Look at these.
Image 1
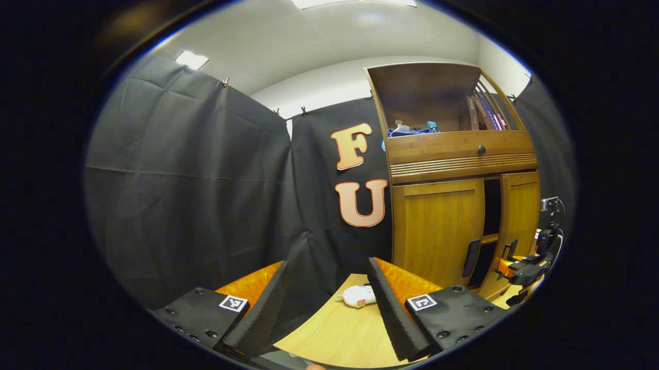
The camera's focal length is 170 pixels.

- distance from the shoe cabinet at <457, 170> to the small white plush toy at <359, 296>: 66.2 centimeters
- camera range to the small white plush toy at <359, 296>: 55.7 centimeters
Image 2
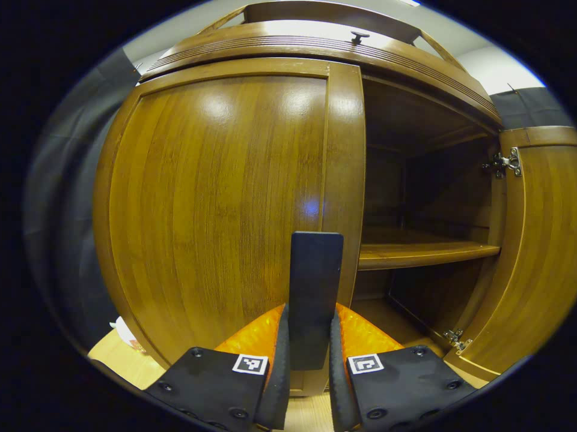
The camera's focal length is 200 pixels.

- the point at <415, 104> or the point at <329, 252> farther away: The point at <415, 104>
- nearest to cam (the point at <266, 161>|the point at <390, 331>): The point at <266, 161>
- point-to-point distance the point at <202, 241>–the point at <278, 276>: 7.2 centimeters
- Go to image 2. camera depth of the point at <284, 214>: 14.8 centimeters
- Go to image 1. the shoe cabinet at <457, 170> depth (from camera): 34.8 centimeters
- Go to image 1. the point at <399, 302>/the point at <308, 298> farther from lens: The point at <308, 298>
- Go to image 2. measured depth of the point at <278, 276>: 15.3 centimeters
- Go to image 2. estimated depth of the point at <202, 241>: 15.0 centimeters
